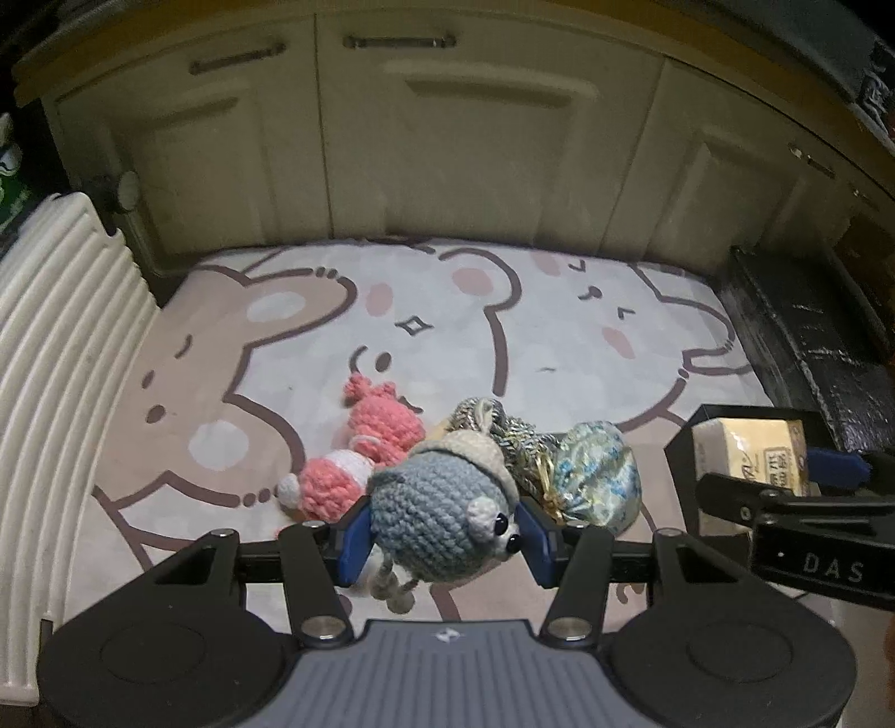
The width of the grey crochet mouse @ x=442, y=509 is 5.0 centimetres.
In this image, the depth of the grey crochet mouse @ x=442, y=509 is roughly 12.7 centimetres.
Comparing the cartoon rug @ x=231, y=392 and the pink crocheted toy @ x=386, y=428, the smaller distance from the camera belongs to the pink crocheted toy.
